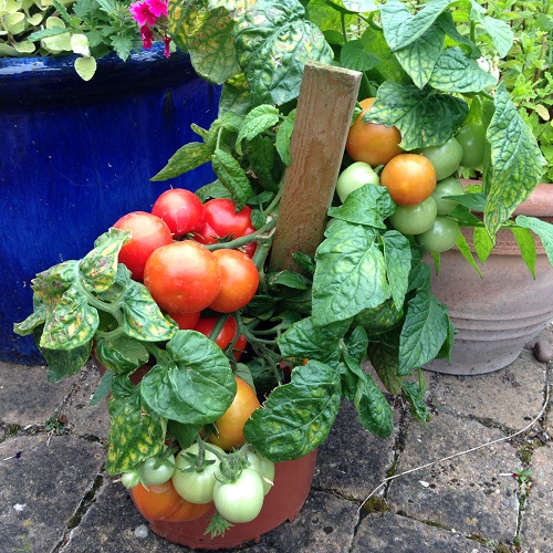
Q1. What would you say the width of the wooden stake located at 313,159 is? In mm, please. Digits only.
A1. 37

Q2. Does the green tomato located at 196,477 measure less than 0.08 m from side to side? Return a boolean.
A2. true

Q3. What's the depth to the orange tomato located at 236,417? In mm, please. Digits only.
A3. 702

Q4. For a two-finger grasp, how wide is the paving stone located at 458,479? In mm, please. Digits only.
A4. 135

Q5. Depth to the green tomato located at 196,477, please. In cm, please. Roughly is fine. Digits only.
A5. 69

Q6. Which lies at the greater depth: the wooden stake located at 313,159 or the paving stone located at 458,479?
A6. paving stone

